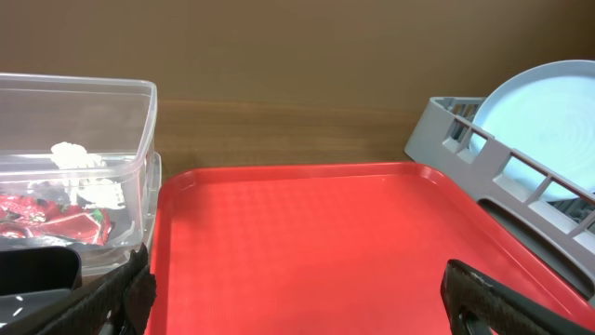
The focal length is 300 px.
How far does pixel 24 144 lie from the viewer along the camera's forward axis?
35.8 cm

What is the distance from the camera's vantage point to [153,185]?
34.0 centimetres

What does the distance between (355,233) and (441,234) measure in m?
0.114

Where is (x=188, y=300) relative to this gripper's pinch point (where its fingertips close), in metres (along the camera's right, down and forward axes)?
(-0.092, 0.078, 0.159)

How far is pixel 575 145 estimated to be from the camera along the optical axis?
397mm

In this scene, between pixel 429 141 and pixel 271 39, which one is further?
pixel 271 39

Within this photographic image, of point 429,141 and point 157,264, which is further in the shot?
point 429,141

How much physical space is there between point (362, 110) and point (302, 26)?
0.740 feet

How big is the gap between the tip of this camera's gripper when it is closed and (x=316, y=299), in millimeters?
199

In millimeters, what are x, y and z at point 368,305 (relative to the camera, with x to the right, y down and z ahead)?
(65, 127, 278)

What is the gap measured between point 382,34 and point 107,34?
0.497 metres

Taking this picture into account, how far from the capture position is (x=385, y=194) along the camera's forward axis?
16.83 inches

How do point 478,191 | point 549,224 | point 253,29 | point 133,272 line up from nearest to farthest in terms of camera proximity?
point 133,272 < point 549,224 < point 478,191 < point 253,29

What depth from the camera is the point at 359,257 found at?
0.324 m

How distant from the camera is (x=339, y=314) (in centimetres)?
26.6

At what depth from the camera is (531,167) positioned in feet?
1.184

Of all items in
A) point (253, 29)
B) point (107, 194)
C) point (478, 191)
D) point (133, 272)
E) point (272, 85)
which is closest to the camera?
point (133, 272)

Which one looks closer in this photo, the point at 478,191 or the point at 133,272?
the point at 133,272

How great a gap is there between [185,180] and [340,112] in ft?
1.265

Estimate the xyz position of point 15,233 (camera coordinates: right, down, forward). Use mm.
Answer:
(-243, 55, 256)

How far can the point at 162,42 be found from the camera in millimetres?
515

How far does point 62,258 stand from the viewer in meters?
0.236

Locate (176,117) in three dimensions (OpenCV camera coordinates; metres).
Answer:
(-0.210, -0.087, 0.518)

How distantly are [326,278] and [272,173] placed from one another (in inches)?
6.52

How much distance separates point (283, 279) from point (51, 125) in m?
0.326

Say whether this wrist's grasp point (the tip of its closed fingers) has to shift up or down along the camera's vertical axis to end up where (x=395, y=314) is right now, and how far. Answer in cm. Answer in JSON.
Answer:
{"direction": "down", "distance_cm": 10.0}

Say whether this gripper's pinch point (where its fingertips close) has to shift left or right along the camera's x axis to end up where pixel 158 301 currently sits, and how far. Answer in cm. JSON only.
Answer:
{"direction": "left", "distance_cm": 11.4}
